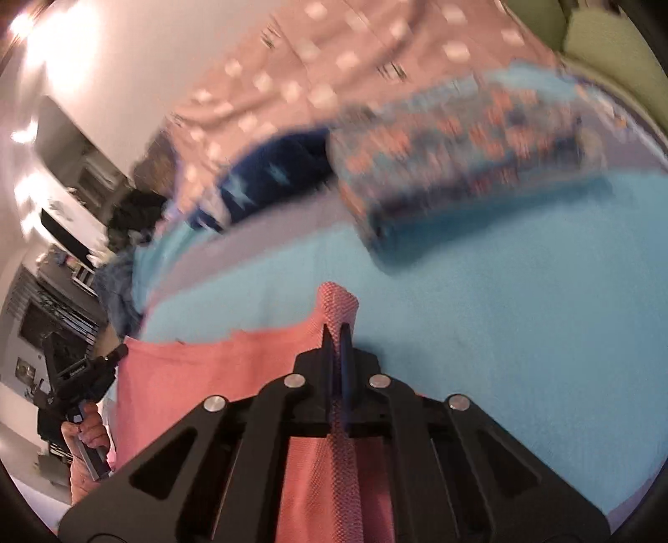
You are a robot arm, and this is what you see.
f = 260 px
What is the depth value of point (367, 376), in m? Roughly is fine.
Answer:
0.08 meters
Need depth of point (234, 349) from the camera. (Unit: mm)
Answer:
188 millimeters
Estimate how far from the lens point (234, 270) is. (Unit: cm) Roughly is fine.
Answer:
28 centimeters
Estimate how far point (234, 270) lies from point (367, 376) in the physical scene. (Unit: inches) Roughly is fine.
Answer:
9 inches
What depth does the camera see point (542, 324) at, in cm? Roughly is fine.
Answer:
10 centimeters
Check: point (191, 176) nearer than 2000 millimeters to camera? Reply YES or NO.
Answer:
YES
